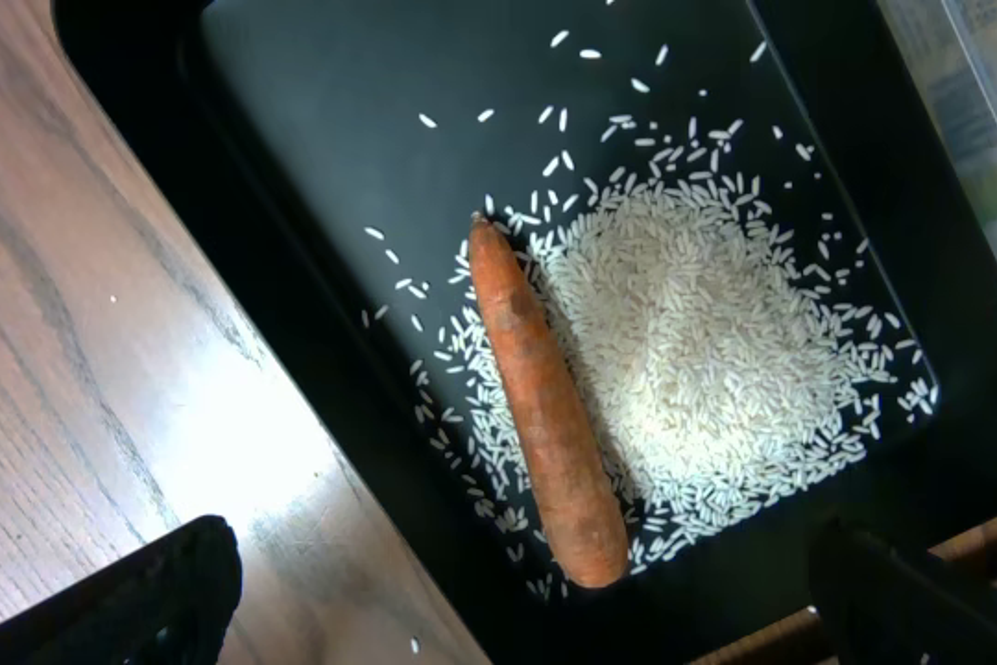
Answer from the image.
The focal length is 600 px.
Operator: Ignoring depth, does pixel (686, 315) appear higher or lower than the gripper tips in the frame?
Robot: higher
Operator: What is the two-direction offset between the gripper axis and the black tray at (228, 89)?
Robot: 9.6cm left, 5.8cm up
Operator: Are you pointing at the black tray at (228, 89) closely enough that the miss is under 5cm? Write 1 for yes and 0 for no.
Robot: 0
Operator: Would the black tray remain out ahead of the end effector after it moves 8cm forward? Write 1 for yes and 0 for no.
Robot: 1
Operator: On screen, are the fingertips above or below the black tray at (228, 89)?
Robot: below
